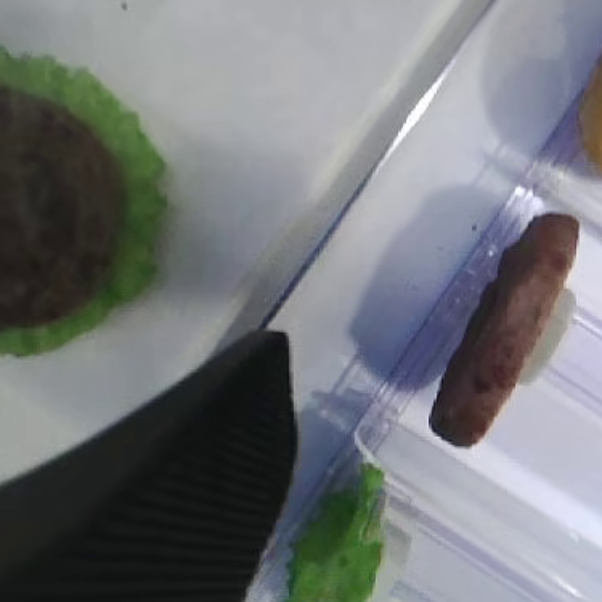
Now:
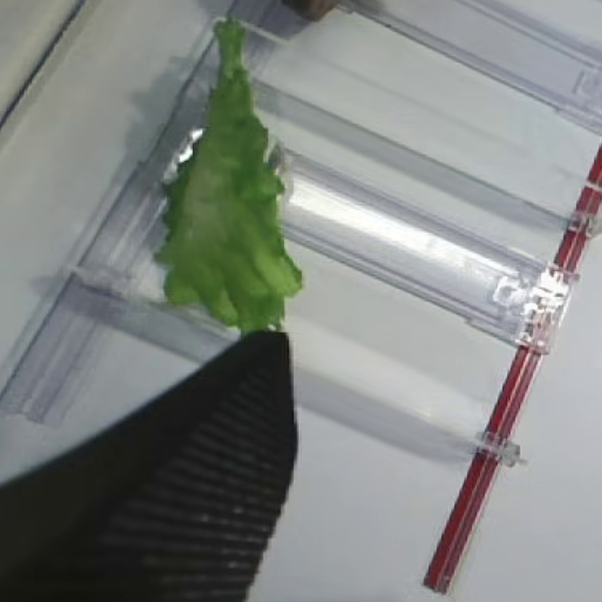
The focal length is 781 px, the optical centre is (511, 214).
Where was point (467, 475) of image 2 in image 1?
out of view
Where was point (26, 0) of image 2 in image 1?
[183, 328]
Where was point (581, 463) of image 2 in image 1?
out of view
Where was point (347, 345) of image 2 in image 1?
out of view
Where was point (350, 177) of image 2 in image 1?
[475, 544]
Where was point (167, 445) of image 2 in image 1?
on the gripper
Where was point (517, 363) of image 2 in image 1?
out of view
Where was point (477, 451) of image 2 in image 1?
out of view
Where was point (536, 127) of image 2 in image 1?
out of view
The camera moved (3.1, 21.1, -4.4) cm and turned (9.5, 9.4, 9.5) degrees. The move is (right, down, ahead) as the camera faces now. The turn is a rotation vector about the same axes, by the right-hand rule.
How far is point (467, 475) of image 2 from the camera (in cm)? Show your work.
In image 1: out of view, so can't triangulate
Estimated depth ≈ 32.3 cm
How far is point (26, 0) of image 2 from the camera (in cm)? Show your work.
In image 1: (183, 328)
Lens distortion: small
Corrected for the turn = (183, 328) rotated by (-9.5, -9.4, -9.5) degrees = (38, 554)
Disparity in y = 554 − 0 = 554 px
Pixels from centre = 554 − 214 = 340 px
Depth = (focal length × move down − pixels from centre × move ahead) / disparity = (781 × 21.1 − 340 × (-4.4)) / 554 = (16479.1 − (-1496)) / 554 = 17975.1 / 554 = 32.4 cm
